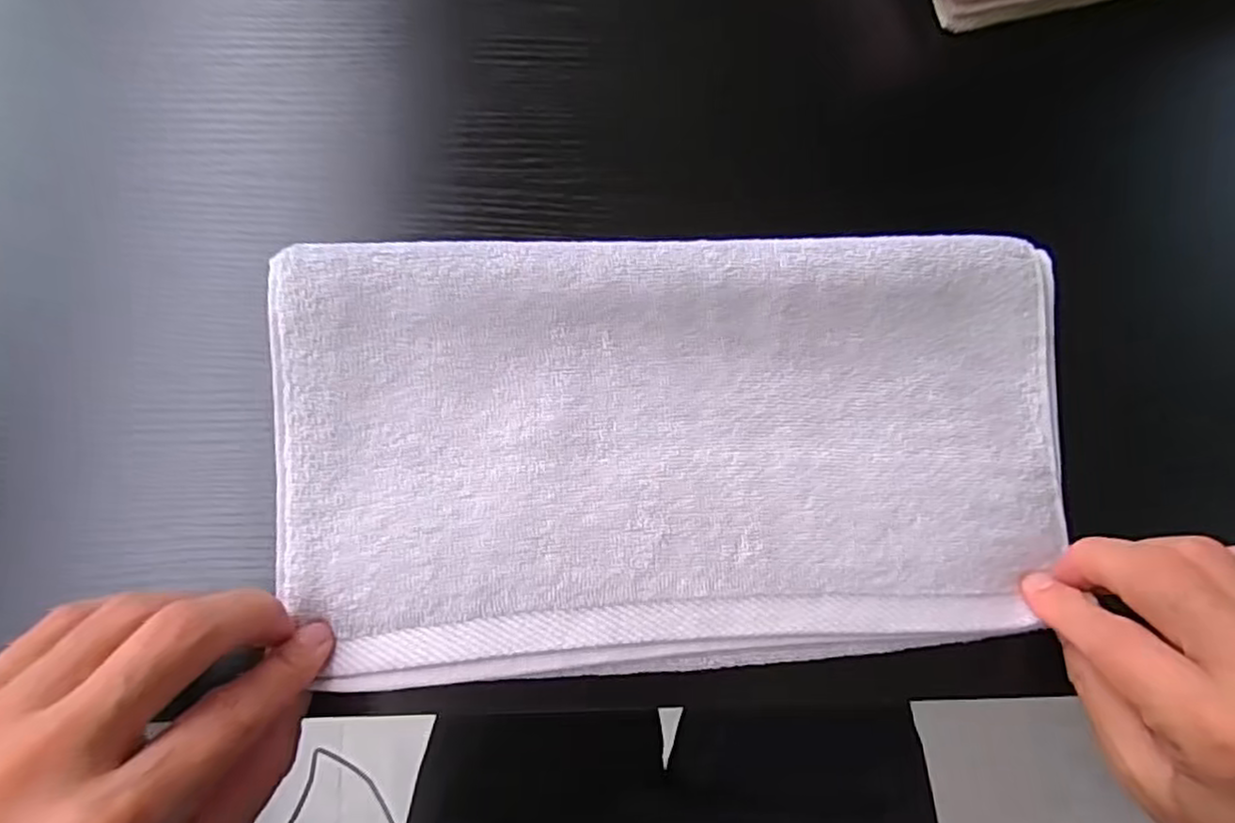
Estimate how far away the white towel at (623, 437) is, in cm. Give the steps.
Edge pixels: (274, 470), (1059, 451)
Physical size ≈ 32.8 cm
Size in the image = √((1059 − 274)² + (470 − 451)²) = 785 px
Focal length ≈ 680 px
Depth = focal length × physical size / size in the image = 680 × 32.8 / 785 = 28.4 cm
